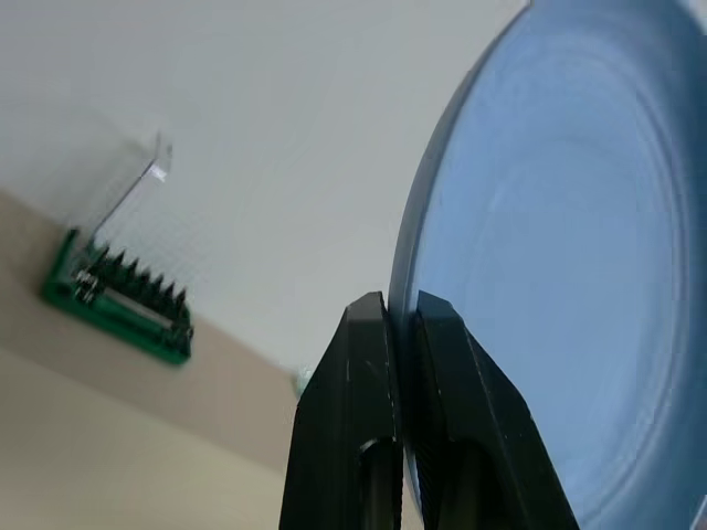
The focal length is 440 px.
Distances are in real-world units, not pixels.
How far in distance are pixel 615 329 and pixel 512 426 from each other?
0.432 feet

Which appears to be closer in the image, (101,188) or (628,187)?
(628,187)

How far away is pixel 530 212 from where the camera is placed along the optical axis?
13.4 centimetres

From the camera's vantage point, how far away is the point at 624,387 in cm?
17.5

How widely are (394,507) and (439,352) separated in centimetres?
2.4

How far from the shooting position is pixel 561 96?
0.134m

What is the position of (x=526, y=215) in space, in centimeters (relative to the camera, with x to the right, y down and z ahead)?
(5.3, -1.7, 13.3)

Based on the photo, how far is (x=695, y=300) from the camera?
18.9 centimetres

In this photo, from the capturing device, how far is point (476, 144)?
0.116m

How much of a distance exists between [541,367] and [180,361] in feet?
1.301

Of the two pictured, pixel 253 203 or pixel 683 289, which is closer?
pixel 683 289

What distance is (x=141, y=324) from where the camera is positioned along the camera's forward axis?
0.427 meters

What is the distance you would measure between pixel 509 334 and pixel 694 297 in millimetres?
115

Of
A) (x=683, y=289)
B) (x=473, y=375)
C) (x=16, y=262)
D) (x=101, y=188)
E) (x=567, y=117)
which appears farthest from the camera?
(x=101, y=188)

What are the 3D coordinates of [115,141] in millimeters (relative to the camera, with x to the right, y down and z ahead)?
(-240, -131, 435)

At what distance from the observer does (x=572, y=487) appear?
0.152 m

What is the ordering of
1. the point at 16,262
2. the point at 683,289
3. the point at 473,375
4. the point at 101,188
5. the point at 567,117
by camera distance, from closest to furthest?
the point at 473,375, the point at 567,117, the point at 683,289, the point at 16,262, the point at 101,188

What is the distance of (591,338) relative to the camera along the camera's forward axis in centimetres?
16.1

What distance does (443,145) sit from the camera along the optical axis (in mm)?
87

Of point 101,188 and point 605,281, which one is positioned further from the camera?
point 101,188

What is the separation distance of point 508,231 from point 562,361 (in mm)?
56

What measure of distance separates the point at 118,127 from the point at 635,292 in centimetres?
45.8

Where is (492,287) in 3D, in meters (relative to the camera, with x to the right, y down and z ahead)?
(0.041, 0.005, 0.128)
